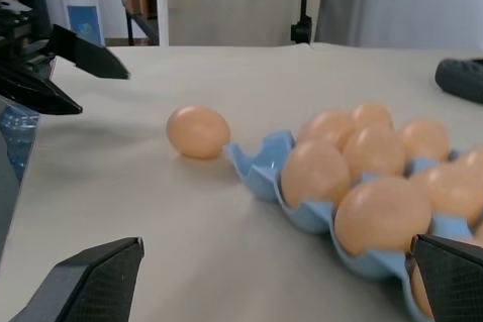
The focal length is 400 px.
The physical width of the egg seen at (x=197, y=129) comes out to 50 mm.
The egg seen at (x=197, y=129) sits 313 mm from the camera.
